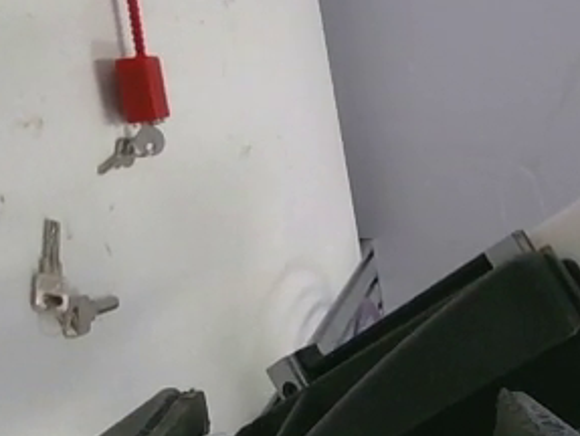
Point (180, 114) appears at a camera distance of 47cm.
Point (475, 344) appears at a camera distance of 17cm.
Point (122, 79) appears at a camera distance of 39cm.
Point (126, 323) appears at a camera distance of 40cm.
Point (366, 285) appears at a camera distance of 77cm.
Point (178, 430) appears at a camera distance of 12cm.
